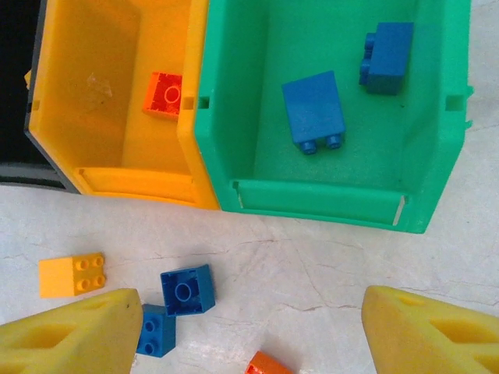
If the gripper's lateral error is its position minus the orange lego located at (66, 276)'s, with rightward positive in the camera view, is that error negative or positive?
Answer: Positive.
If a robot told to pick up whichever of the blue brick located at (188, 287) or the orange lego located at (66, 276) is on the left grabbed the wrong one, which did it grab?
Answer: The blue brick.
Name the side of the blue brick located at (188, 287) where the blue lego located at (310, 97) isn't, right or left.
Answer: Left.
With a dark bar growing down from the image's top, would the blue lego located at (310, 97) stay uncovered longer than the blue brick located at (188, 287)?
Answer: No.
